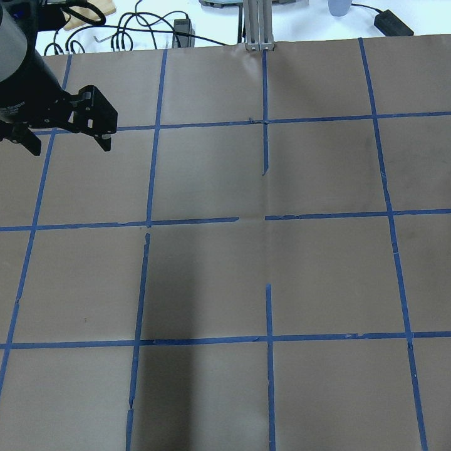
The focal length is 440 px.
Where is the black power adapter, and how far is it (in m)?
(386, 22), 1.164 m
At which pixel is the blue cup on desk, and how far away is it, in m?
(339, 8), 1.191 m
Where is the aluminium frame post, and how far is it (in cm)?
(259, 17), 97.7 cm
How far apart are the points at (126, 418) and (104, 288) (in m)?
0.239
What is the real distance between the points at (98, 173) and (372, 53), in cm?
69.3
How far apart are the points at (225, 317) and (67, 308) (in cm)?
30.4
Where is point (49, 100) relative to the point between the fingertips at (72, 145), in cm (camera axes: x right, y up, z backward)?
2.8, 2.4, 12.0
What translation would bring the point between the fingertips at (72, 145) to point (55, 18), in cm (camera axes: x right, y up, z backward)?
3.0, 11.1, 11.3
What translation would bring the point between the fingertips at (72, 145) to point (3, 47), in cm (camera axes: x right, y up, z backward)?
2.3, 4.8, 19.3
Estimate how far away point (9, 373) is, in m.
0.787
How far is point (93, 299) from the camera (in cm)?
83.4
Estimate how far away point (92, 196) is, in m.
0.934
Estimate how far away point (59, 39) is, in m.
1.224
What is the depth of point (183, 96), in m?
1.032
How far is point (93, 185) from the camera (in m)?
0.939
